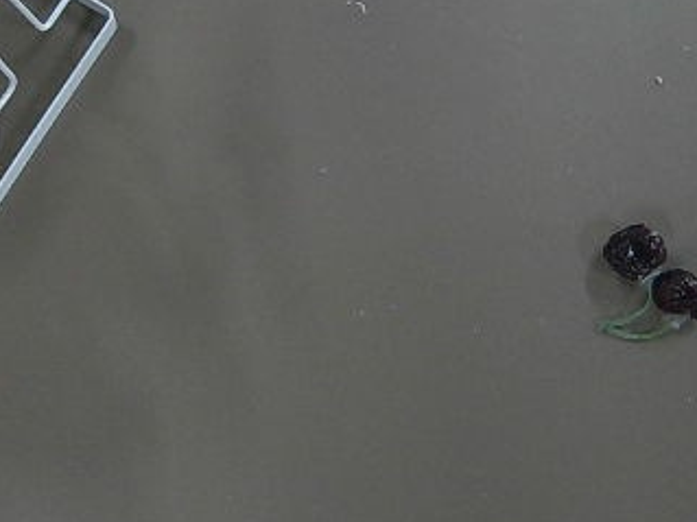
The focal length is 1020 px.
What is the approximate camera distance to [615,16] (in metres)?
0.538

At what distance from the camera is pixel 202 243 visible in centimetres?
50.0

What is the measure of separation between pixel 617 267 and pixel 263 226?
173 millimetres

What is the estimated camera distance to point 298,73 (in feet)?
1.699

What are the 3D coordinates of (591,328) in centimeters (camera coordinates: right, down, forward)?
(11.8, 3.2, 51.0)

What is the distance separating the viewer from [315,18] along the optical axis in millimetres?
524

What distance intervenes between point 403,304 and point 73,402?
0.165 meters

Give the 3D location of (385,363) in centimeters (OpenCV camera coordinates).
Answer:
(1.8, 4.9, 49.9)

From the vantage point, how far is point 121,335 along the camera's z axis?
490mm

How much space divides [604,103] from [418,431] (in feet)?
0.632

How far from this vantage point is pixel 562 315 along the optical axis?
1.673 feet

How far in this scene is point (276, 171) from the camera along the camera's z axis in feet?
1.670

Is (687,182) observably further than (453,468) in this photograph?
Yes

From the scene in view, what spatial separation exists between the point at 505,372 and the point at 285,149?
0.153 m

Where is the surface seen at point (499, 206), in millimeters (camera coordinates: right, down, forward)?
(75, -28, 516)

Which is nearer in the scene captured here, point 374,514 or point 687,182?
point 374,514

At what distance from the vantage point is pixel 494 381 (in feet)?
1.647

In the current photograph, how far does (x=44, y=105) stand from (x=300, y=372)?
18.6 centimetres

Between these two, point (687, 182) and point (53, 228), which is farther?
point (687, 182)

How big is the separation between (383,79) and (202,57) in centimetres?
9.4

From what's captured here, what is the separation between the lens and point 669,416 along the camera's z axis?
50.7 cm
